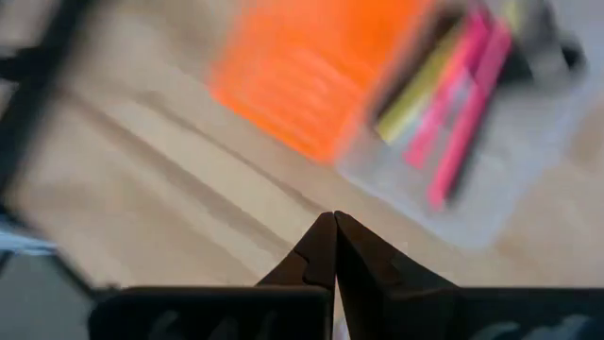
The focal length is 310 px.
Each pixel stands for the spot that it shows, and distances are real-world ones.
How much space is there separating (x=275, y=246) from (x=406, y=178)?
0.458 ft

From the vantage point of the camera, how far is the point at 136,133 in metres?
0.371

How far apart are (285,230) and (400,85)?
17.4 cm

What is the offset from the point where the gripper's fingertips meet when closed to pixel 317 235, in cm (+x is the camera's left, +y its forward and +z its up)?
(0.7, -2.5, 0.1)

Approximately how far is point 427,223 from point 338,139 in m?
0.109

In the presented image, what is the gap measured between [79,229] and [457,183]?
435 millimetres

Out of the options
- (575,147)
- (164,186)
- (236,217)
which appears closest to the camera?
(575,147)

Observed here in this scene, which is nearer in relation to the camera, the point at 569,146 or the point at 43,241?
the point at 569,146

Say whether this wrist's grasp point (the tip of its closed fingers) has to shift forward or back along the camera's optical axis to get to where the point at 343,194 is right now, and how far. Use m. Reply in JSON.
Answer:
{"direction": "forward", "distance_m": 0.176}

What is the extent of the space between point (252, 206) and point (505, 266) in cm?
22.7

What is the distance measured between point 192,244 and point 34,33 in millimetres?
402

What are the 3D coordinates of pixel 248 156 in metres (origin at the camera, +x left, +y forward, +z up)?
(0.057, 0.320, 0.016)

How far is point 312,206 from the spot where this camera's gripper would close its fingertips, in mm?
184

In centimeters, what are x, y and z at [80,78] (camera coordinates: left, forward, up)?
(30.3, 41.2, 12.6)

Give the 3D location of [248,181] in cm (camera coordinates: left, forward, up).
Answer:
(5.7, 31.7, -1.1)

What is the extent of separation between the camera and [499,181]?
9.71 inches

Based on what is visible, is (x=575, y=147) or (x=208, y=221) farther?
(x=208, y=221)

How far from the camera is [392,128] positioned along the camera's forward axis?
0.905ft

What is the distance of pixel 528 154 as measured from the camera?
0.796 ft

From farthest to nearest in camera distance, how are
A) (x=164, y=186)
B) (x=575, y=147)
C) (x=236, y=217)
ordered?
(x=164, y=186)
(x=236, y=217)
(x=575, y=147)

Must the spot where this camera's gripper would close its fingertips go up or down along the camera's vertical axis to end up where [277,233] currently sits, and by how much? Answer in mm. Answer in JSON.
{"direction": "down", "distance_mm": 43}

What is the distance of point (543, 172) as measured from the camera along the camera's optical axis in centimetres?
23.9

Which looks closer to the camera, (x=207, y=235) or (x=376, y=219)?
(x=376, y=219)

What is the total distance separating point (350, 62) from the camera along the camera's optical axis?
11.58 inches

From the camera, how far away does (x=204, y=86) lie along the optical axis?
1.141 feet

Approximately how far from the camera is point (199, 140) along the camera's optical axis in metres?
0.341

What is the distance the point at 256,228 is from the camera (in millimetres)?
309
